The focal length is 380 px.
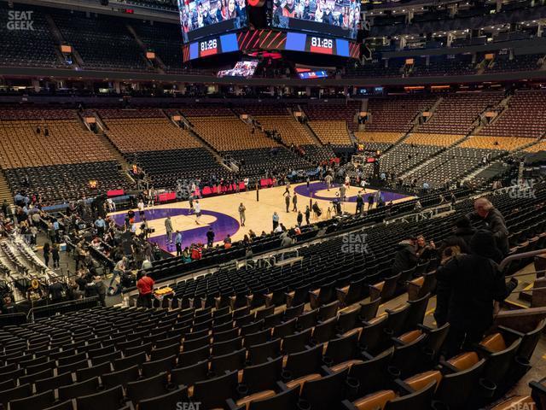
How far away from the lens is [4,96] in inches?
1393

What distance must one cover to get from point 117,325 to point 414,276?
648 cm

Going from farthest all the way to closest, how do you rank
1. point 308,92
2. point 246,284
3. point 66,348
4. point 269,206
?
point 308,92
point 269,206
point 246,284
point 66,348

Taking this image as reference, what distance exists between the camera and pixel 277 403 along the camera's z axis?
3.13m

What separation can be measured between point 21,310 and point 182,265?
206 inches

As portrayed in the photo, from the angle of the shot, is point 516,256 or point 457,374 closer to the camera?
point 457,374

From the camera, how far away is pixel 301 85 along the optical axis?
5000cm

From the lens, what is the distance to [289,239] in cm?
1614

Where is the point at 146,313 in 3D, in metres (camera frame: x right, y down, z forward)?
(-3.13, 2.69, 9.40)

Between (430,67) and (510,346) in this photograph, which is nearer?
(510,346)

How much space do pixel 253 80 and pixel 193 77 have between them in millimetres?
7403

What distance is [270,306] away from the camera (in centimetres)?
821

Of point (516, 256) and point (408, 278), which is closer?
point (516, 256)

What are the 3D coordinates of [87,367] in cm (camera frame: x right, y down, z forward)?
(-253, 221, 518)

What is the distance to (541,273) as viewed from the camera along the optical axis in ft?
21.3

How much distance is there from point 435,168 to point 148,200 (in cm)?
2604

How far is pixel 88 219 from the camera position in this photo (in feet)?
75.8

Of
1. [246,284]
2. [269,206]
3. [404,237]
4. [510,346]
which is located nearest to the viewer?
[510,346]

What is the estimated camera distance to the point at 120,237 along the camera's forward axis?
1856cm

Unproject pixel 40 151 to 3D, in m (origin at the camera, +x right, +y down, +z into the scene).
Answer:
(-19.16, -4.40, 31.33)

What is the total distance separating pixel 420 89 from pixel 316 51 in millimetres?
34384

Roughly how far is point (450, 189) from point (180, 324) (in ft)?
90.3

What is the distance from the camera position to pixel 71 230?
19812 mm
